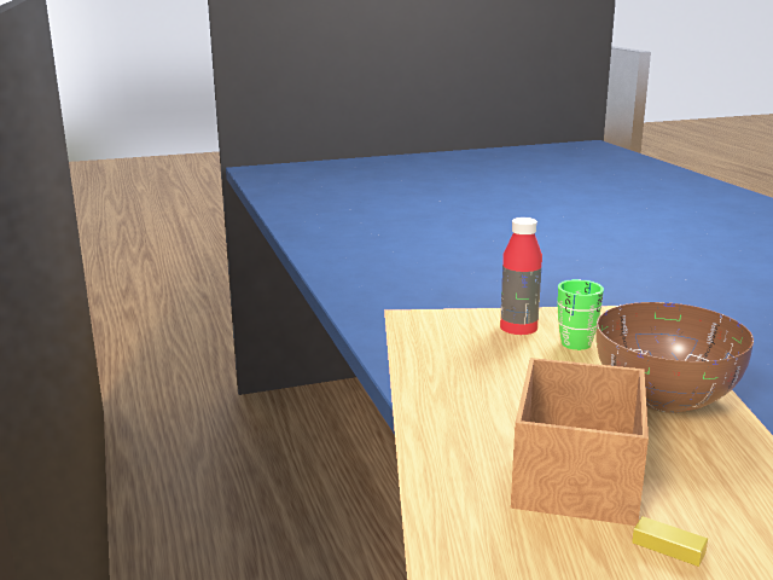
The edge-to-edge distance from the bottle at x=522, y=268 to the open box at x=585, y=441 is 24.7 centimetres.
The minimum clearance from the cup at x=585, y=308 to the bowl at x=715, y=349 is 5.6 centimetres.
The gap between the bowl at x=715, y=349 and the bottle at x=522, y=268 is 13.5 centimetres.
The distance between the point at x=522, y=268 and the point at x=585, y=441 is 38.6 centimetres.
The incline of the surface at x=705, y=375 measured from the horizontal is 85°.
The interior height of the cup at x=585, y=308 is 6.8 centimetres.
